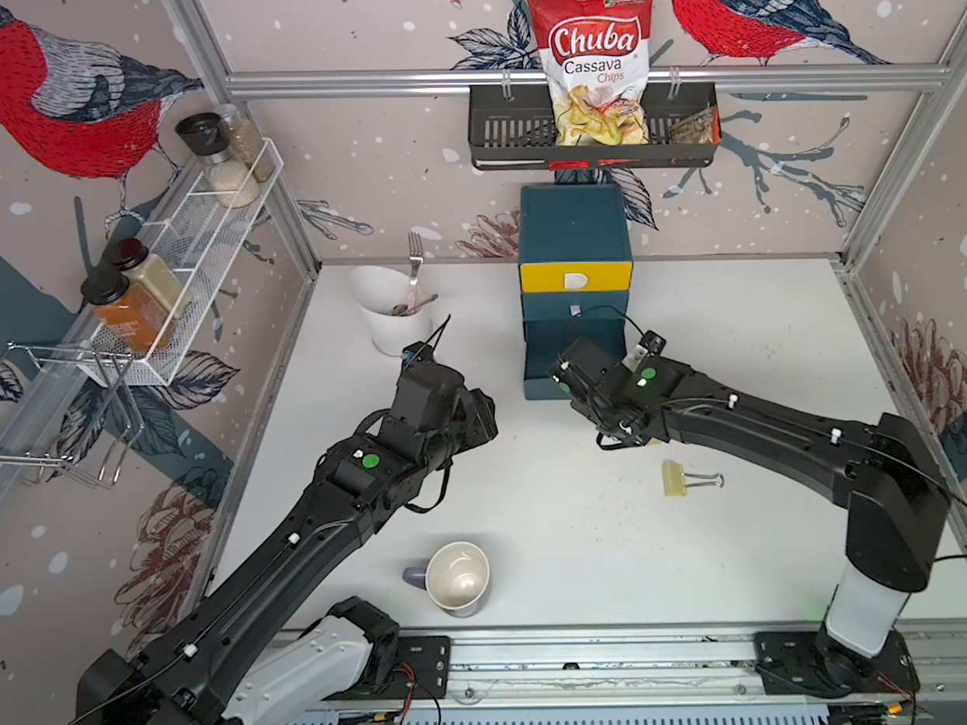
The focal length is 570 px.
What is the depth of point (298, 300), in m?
1.232
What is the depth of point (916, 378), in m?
1.065
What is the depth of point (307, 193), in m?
1.141
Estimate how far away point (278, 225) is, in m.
1.161
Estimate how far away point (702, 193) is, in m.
1.183
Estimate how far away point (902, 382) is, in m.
1.088
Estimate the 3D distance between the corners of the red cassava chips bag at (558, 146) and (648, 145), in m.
0.142
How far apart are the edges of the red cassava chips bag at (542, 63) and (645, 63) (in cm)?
15.5
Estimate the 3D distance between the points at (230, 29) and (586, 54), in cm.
57.3
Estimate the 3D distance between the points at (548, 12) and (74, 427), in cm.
81.4
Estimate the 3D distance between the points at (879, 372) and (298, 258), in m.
1.188
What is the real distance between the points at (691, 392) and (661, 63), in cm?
63.1
